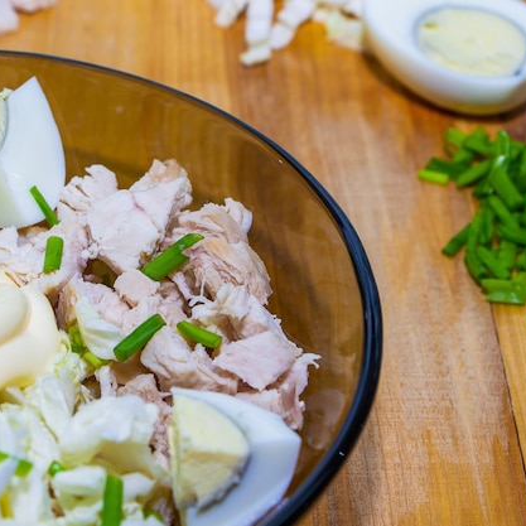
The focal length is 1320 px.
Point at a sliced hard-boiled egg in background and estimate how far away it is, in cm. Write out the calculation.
Position in the image: (6, 155)
Opposite edges: (0, 226), (14, 90)
Apparent size = sqrt((14 - 0)**2 + (226 - 90)**2) = 137 px
True size ~ 3.6 cm
Depth = focal length * true size / apparent size = 1320 * 3.6 / 137 = 34.7 cm
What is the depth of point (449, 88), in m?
0.46
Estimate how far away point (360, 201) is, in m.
0.43
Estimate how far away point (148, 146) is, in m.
0.39
